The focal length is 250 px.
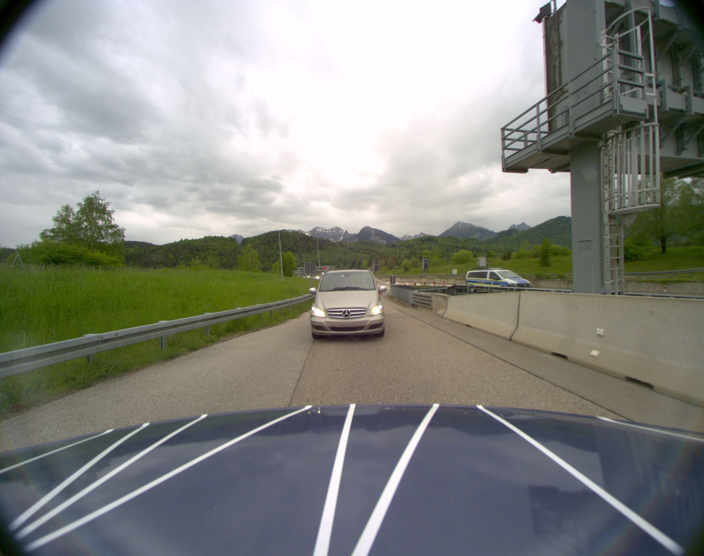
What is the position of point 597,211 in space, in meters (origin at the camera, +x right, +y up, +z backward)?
(6.16, 1.75, -6.23)

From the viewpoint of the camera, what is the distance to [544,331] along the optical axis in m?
4.88

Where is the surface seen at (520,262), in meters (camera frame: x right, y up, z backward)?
(37.50, 3.98, -55.49)

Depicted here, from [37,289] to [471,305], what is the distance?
12584mm

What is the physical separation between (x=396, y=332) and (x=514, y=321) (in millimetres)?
3057

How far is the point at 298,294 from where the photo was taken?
1834 centimetres

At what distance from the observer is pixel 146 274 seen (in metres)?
13.5

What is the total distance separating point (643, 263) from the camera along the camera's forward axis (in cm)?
3328

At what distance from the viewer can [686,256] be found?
31.8 m

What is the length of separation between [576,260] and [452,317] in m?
3.67

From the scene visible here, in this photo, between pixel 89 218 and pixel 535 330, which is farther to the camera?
pixel 89 218

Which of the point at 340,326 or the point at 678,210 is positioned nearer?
the point at 340,326

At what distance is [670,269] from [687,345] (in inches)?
1657

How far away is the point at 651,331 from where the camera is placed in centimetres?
324

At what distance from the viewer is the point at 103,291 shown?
8.19m

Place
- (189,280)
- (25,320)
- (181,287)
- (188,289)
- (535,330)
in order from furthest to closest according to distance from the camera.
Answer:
(189,280) → (181,287) → (188,289) → (25,320) → (535,330)

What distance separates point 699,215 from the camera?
29.3 metres

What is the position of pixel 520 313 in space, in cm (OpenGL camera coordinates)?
(374, -74, -553)

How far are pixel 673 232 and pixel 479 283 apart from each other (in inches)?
1449

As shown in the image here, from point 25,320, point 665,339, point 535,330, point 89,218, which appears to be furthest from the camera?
point 89,218

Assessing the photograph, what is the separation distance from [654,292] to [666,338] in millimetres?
19098

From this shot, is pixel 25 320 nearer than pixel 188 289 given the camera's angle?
Yes

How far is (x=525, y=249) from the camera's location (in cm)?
6620
